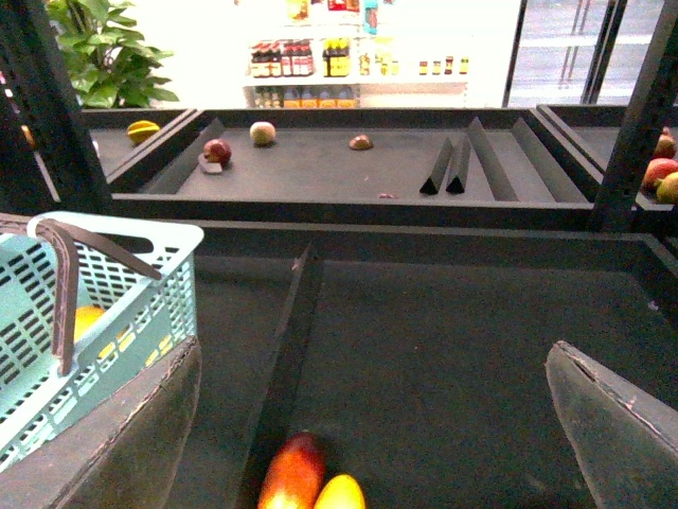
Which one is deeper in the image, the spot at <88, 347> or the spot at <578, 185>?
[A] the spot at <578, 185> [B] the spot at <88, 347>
[A]

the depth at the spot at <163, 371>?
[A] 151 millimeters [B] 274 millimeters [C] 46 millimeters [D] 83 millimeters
[D]

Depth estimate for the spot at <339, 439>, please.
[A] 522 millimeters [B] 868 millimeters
[A]

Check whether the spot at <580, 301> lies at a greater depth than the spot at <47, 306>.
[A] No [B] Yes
[B]

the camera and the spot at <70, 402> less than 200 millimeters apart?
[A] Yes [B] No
[B]

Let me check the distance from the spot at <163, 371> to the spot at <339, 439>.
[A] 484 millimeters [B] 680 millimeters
[A]

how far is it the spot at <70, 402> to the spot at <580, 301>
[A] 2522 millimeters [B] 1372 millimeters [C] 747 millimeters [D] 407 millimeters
[C]

